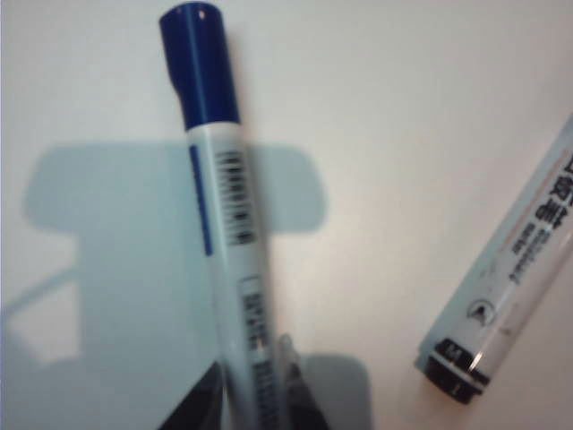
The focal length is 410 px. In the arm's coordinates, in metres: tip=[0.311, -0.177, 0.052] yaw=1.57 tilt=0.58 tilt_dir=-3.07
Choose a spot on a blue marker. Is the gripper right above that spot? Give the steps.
Blue marker: at (192, 27)
Going straight down, the gripper lands at: (258, 369)
Gap right in the picture ≈ -0.018 m
Gap up in the picture ≈ 0.085 m
Picture right, in the arm's axes = (cos(yaw), sin(yaw)) = (cos(1.57), sin(1.57)) = (0.001, 1.000)
Picture up, in the arm's axes = (-sin(yaw), cos(yaw)) = (-1.000, 0.001)
Move = gap right · picture right + gap up · picture up = -0.018 · (0.001, 1.000) + 0.085 · (-1.000, 0.001) = (-0.085, -0.018) m
Goal = tip + move = (0.311, -0.177) + (-0.085, -0.018) = (0.226, -0.195) m
Distance to move = √((-0.085)² + (-0.018)²) = 0.087 m
Lined up (within 0.02 m)? 0.087 ≥ 0.02, so no
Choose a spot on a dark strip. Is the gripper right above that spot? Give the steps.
Dark strip: at (193, 151)
Going straight down, the gripper lands at: (258, 369)
Gap right in the picture ≈ -0.018 m
Gap up in the picture ≈ 0.055 m
Picture right, in the arm's axes = (cos(yaw), sin(yaw)) = (cos(1.57), sin(1.57)) = (0.001, 1.000)
Picture up, in the arm's axes = (-sin(yaw), cos(yaw)) = (-1.000, 0.001)
Move = gap right · picture right + gap up · picture up = -0.018 · (0.001, 1.000) + 0.055 · (-1.000, 0.001) = (-0.055, -0.018) m
Goal = tip + move = (0.311, -0.177) + (-0.055, -0.018) = (0.256, -0.195) m
Distance to move = √((-0.055)² + (-0.018)²) = 0.058 m
Lined up (within 0.02 m)? 0.058 ≥ 0.02, so no
